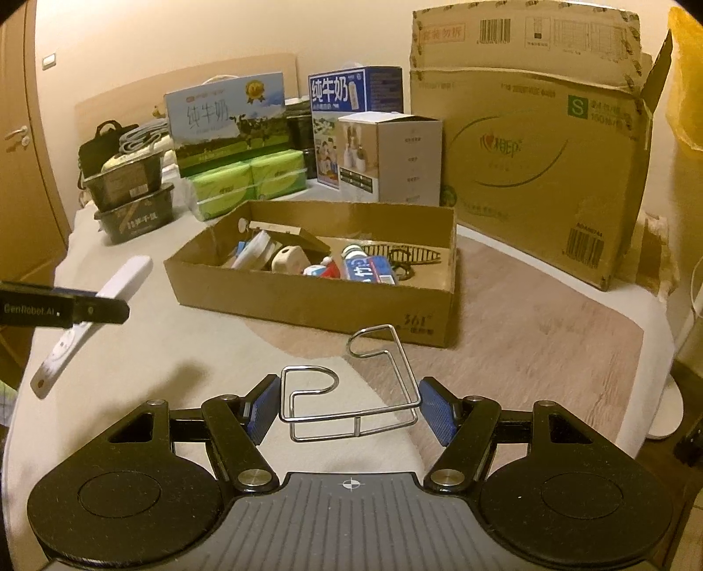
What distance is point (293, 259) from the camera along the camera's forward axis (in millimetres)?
376

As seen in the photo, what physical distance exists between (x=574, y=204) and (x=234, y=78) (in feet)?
2.27

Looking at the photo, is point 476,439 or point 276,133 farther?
point 276,133

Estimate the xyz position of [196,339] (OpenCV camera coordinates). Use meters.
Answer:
(-0.172, 0.039, 0.339)

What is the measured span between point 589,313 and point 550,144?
0.745 ft

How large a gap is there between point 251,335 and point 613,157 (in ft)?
1.58

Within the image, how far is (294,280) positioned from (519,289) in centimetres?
27.7

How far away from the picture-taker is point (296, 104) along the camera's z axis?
136.2 centimetres

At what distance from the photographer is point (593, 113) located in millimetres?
267

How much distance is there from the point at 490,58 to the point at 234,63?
1688 mm

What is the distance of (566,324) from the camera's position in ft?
1.05

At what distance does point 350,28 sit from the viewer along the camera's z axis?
3.827ft

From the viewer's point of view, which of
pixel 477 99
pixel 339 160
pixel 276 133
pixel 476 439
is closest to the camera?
pixel 476 439

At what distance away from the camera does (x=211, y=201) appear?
619 mm

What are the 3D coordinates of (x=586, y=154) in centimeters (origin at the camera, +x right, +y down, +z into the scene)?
(29.9, -18.9, 30.4)

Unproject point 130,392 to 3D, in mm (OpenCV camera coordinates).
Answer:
(-227, 91, 276)

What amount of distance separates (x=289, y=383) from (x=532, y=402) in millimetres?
218

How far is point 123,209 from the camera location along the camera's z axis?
1.860 ft

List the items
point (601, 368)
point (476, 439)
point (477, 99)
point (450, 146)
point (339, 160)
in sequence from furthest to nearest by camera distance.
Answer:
point (339, 160), point (450, 146), point (477, 99), point (601, 368), point (476, 439)

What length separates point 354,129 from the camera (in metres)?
0.46

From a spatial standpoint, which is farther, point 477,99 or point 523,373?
point 477,99

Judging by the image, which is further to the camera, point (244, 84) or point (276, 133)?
point (276, 133)

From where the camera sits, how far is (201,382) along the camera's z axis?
0.29 metres
